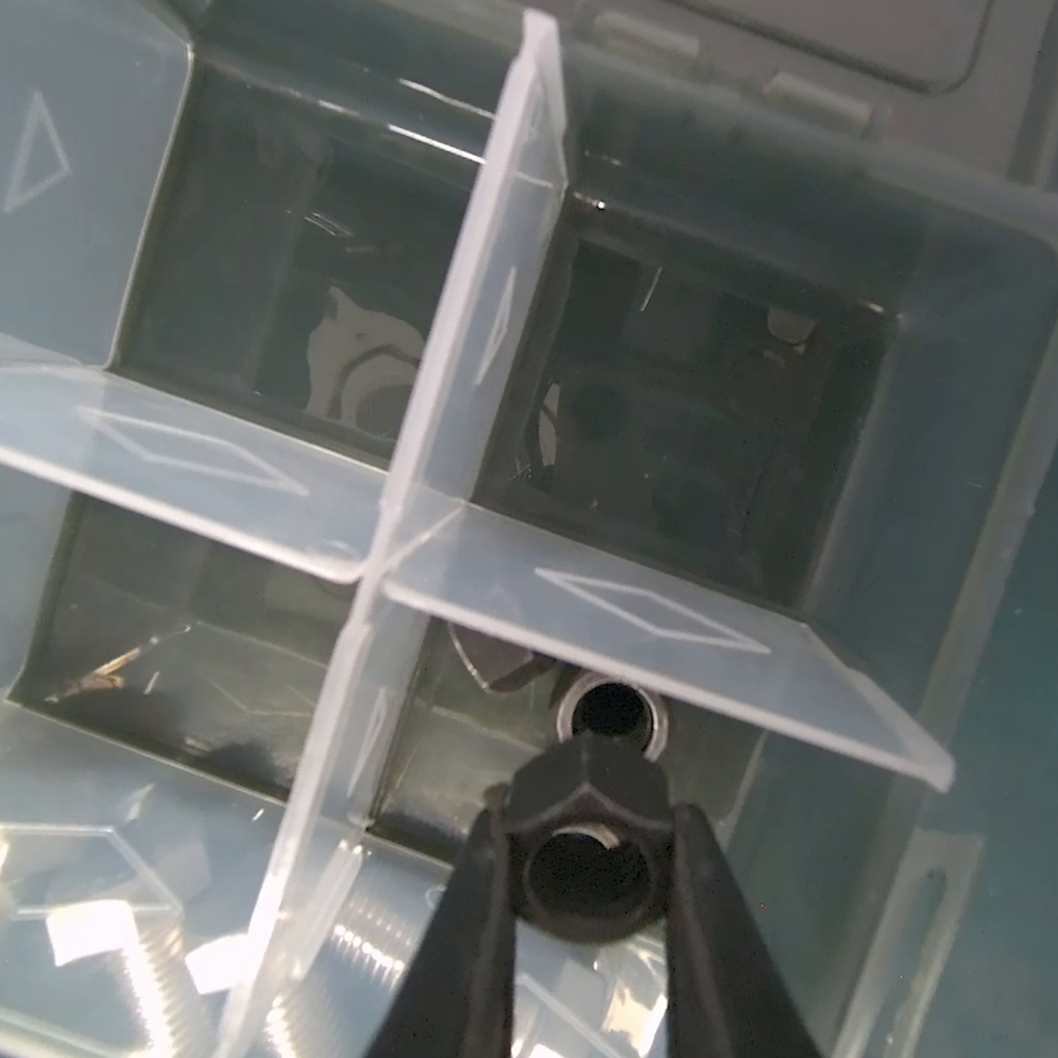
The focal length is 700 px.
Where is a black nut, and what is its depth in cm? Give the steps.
Position in the image: (587, 818)
Edge pixels: (508, 838), (670, 838)
Span in pixels = 670 - 508 = 162 px
Physical span: about 2.0 cm
Depth = focal length * physical span / span in pixels = 700 * 2.0 / 162 = 8.6 cm
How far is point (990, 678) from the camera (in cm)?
14.3
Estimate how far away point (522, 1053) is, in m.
0.118
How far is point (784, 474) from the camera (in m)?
0.139
